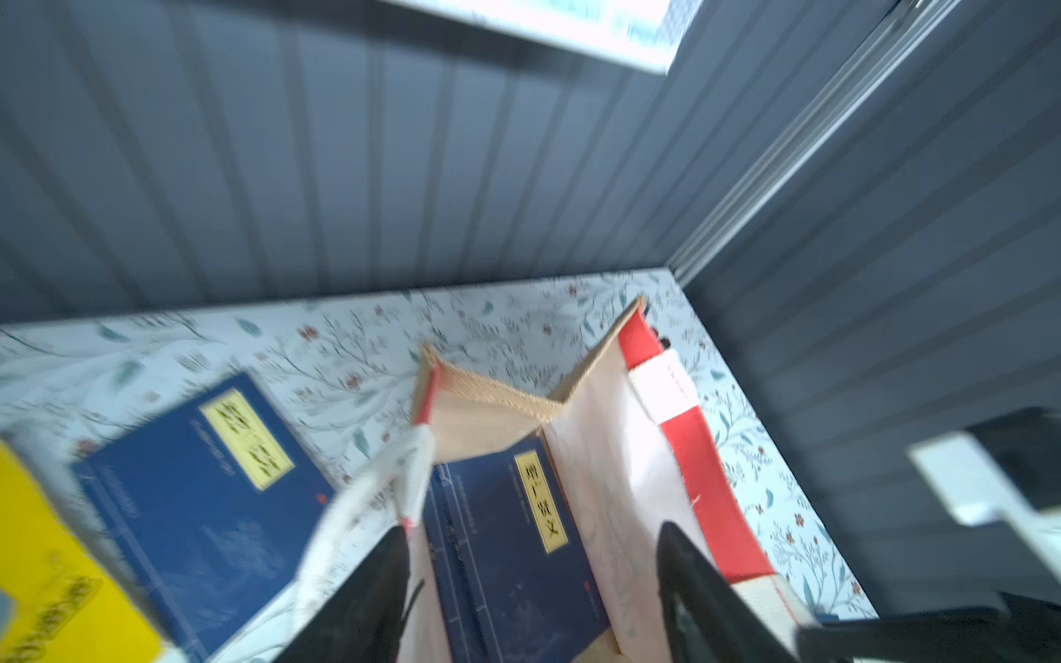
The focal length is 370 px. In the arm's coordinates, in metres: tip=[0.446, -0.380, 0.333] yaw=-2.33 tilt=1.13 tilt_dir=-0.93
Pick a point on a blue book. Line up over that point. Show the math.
Blue book: pixel (208, 491)
Where the gripper would land: (411, 599)
Error right in the picture ~ -0.181 m
Error up in the picture ~ 0.071 m
Picture right, in the arm's axes = (cos(yaw), sin(yaw)) = (cos(-2.33), sin(-2.33)) = (-0.688, -0.725)
Picture up, in the arm's axes = (-sin(yaw), cos(yaw)) = (0.725, -0.688)
Move = error right * picture right + error up * picture up = -0.181 * (-0.688, -0.725) + 0.071 * (0.725, -0.688) = (0.176, 0.082) m
Target = tip + move = (0.446, -0.380) + (0.176, 0.082) = (0.622, -0.298) m
Distance to move = sqrt(0.176**2 + 0.082**2) = 0.194 m
Lined up before the move (within 0.02 m)? 0.194 >= 0.02, so no
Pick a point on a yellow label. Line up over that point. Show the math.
Yellow label: pixel (237, 424)
Where the gripper would land: (411, 599)
Error right in the picture ~ -0.181 m
Error up in the picture ~ 0.126 m
Picture right, in the arm's axes = (cos(yaw), sin(yaw)) = (cos(-2.33), sin(-2.33)) = (-0.688, -0.725)
Picture up, in the arm's axes = (-sin(yaw), cos(yaw)) = (0.725, -0.688)
Move = error right * picture right + error up * picture up = -0.181 * (-0.688, -0.725) + 0.126 * (0.725, -0.688) = (0.216, 0.045) m
Target = tip + move = (0.446, -0.380) + (0.216, 0.045) = (0.662, -0.335) m
Distance to move = sqrt(0.216**2 + 0.045**2) = 0.221 m
Lined up before the move (within 0.02 m)? 0.221 >= 0.02, so no
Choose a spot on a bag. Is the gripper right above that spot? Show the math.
Bag: pixel (620, 422)
Where the gripper would land: (411, 599)
Error right in the picture ~ 0.112 m
Error up in the picture ~ 0.093 m
Picture right, in the arm's axes = (cos(yaw), sin(yaw)) = (cos(-2.33), sin(-2.33)) = (-0.688, -0.725)
Picture up, in the arm's axes = (-sin(yaw), cos(yaw)) = (0.725, -0.688)
Move = error right * picture right + error up * picture up = 0.112 * (-0.688, -0.725) + 0.093 * (0.725, -0.688) = (-0.010, -0.145) m
Target = tip + move = (0.446, -0.380) + (-0.010, -0.145) = (0.436, -0.525) m
Distance to move = sqrt((-0.010)**2 + (-0.145)**2) = 0.145 m
Lined up (within 0.02 m)? 0.145 >= 0.02, so no
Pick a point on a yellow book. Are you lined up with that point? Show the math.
Yellow book: pixel (90, 611)
Where the gripper would land: (411, 599)
Error right in the picture ~ -0.215 m
Error up in the picture ~ -0.009 m
Picture right, in the arm's axes = (cos(yaw), sin(yaw)) = (cos(-2.33), sin(-2.33)) = (-0.688, -0.725)
Picture up, in the arm's axes = (-sin(yaw), cos(yaw)) = (0.725, -0.688)
Move = error right * picture right + error up * picture up = -0.215 * (-0.688, -0.725) + (-0.009) * (0.725, -0.688) = (0.141, 0.162) m
Target = tip + move = (0.446, -0.380) + (0.141, 0.162) = (0.587, -0.218) m
Distance to move = sqrt(0.141**2 + 0.162**2) = 0.215 m
Lined up (within 0.02 m)? 0.215 >= 0.02, so no
